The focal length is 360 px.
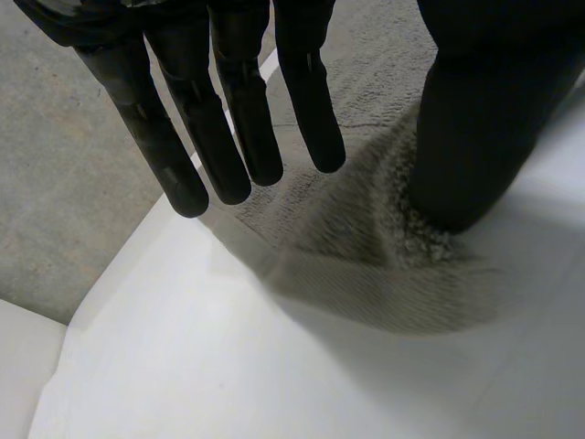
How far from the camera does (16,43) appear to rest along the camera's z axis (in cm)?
45.0

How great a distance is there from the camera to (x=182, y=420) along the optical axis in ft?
0.584

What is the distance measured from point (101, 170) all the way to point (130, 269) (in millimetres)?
179

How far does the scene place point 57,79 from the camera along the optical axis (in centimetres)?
47.5

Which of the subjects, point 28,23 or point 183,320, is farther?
point 28,23

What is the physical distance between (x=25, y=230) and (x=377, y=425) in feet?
1.868

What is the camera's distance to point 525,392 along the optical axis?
8.6 cm

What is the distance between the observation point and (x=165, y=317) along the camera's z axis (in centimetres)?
26.8

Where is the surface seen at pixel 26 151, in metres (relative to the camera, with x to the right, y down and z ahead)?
(-0.362, -0.096, 0.481)

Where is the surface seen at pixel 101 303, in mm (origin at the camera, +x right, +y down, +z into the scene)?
(-240, 101, 448)

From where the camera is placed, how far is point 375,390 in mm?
114

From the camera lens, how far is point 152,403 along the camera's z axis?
0.684 ft

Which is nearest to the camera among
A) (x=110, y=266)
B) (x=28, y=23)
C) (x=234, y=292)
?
(x=234, y=292)

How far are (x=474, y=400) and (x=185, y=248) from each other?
0.276 m

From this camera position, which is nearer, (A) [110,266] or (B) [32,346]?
(B) [32,346]

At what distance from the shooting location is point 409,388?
106 mm

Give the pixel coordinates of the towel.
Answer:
[366, 248]

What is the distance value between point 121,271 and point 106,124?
0.700 feet
